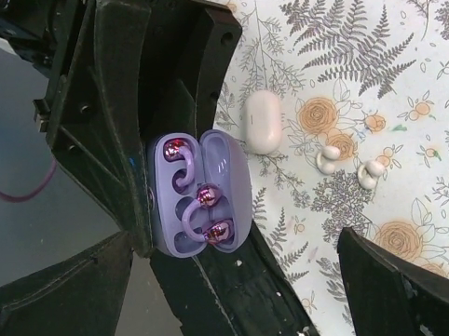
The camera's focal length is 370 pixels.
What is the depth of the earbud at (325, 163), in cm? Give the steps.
Actual size ≈ 2.7 cm
Edge pixels: (323, 173), (330, 146)
Size in the image = √((330 − 323)² + (173 − 146)²) = 28 px
Distance from the camera = focal length × actual size ÷ size in the image = 370 × 2.7 ÷ 28 = 35.7 cm
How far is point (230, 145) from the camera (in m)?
0.179
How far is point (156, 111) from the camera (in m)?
0.219
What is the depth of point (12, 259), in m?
0.502
